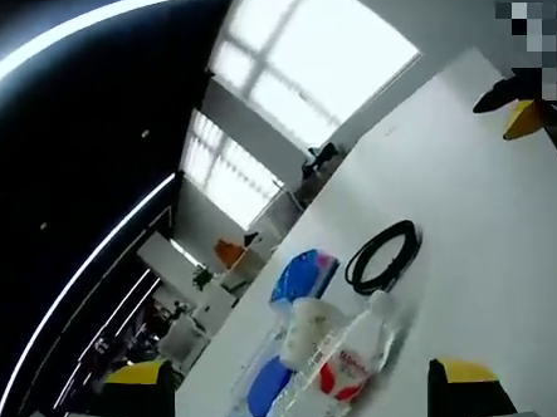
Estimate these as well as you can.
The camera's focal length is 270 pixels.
If you measured straight from the bottle @ (337, 374) to the table @ (513, 284) with a ruler, what would you get?
A: 84 mm B: 175 mm C: 365 mm D: 40 mm
Answer: B
Does the blue pack @ (302, 275) fall at a range of less than 300 mm from the camera?
A: No B: Yes
Answer: A
Which object, the point at (264, 243) or the bottle @ (337, 374), has more distance to the camera?
A: the point at (264, 243) B: the bottle @ (337, 374)
Answer: A
When you look at this picture and think about how far things are from the camera, which would you say is nearer, the point at (335, 74) or the table @ (513, 284)?
A: the point at (335, 74) B: the table @ (513, 284)
Answer: B
I'd like the distance from the camera to the point at (272, 20).
A: 2289 mm B: 1044 mm
Answer: A
